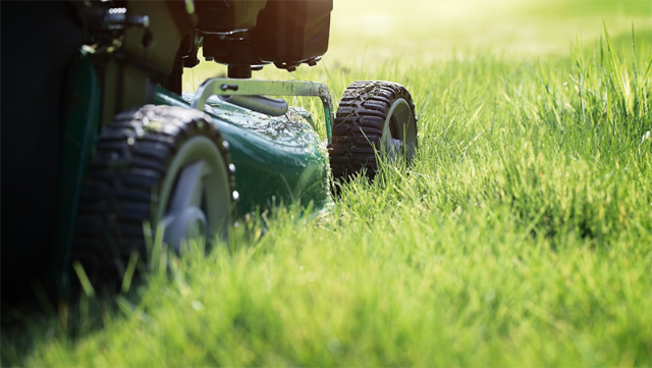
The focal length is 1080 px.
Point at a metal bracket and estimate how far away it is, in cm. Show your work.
Position in the image: (268, 91)
Endpoints: (200, 86), (331, 100)
Span in pixels = sqrt((331 - 200)^2 + (100 - 86)^2) = 132 px
Physical span ≈ 19.0 cm
Distance from the camera = focal length * physical span / span in pixels = 1080 * 19.0 / 132 = 155.5 cm
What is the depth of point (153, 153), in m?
1.15
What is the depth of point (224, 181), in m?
1.28
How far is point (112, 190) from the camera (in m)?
1.14
